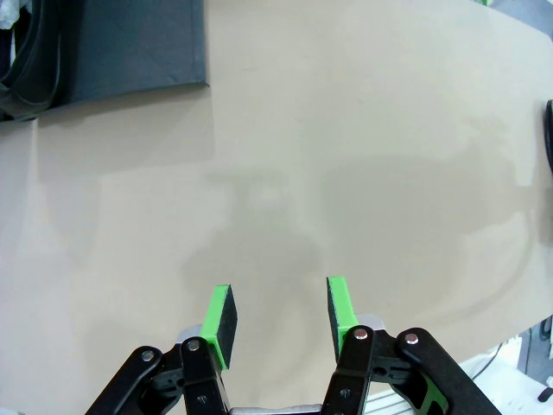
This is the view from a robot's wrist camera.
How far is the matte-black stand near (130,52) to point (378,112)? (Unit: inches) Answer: The distance is about 11.2 in.
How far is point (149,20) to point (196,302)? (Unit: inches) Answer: The distance is about 11.6 in.
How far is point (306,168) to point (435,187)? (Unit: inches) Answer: The distance is about 7.0 in.
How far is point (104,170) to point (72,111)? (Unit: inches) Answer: The distance is about 3.5 in.
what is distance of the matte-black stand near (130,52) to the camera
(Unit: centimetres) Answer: The matte-black stand near (130,52) sits about 24.4 cm away.
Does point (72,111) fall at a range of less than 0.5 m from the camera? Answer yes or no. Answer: Yes.
